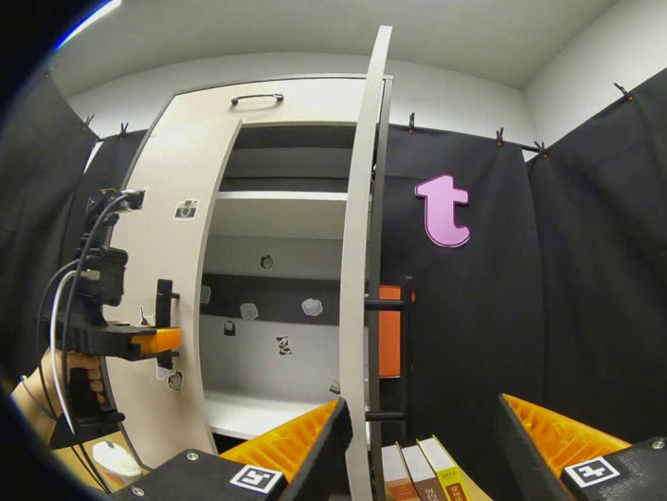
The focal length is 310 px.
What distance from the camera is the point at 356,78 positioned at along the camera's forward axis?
44.0cm

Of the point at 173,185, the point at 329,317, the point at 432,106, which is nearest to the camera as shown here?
the point at 173,185

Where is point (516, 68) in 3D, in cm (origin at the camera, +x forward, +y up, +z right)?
(159.0, 161.1, 123.6)

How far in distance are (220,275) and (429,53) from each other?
2.093 metres

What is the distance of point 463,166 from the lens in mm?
923

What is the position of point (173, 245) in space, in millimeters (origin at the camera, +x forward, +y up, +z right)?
(385, 10, -228)

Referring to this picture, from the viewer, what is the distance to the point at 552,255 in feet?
2.670

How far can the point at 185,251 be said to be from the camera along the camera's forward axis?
1.247 feet

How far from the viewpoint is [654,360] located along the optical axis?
404 millimetres

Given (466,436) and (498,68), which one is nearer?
(466,436)

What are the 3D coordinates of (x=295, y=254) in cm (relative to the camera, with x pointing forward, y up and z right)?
(68.8, -1.0, -8.8)

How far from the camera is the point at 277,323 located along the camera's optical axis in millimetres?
652

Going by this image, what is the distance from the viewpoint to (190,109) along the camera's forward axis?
0.468 metres

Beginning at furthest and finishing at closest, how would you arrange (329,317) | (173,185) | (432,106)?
(432,106) > (329,317) > (173,185)

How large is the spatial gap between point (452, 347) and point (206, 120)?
84.4 cm

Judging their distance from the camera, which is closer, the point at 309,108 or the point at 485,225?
the point at 309,108

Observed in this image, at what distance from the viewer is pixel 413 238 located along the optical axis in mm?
835

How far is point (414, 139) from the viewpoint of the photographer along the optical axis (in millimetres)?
959

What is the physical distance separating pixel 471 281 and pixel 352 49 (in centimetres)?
190.9

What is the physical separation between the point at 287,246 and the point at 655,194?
3.398 ft

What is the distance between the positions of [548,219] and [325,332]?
0.857 m

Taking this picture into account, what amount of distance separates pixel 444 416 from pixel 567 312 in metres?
0.551

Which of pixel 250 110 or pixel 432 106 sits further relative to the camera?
pixel 432 106
